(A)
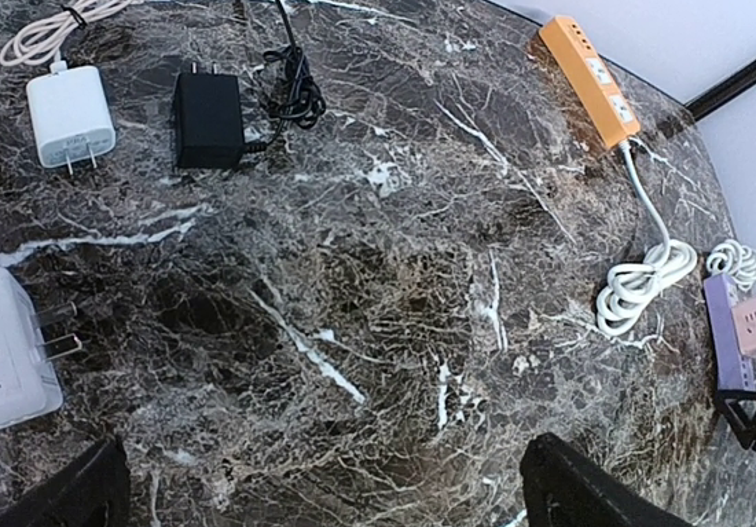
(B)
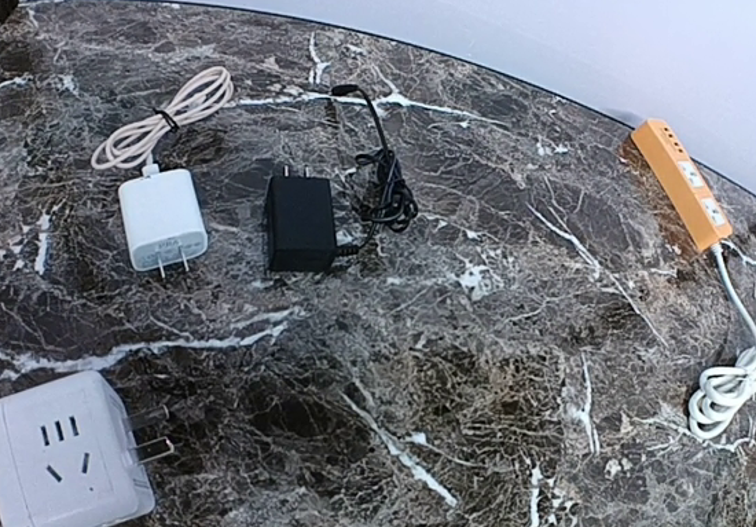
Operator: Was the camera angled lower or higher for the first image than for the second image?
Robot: lower
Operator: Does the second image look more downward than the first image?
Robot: no
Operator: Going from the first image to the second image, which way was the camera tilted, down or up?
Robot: up
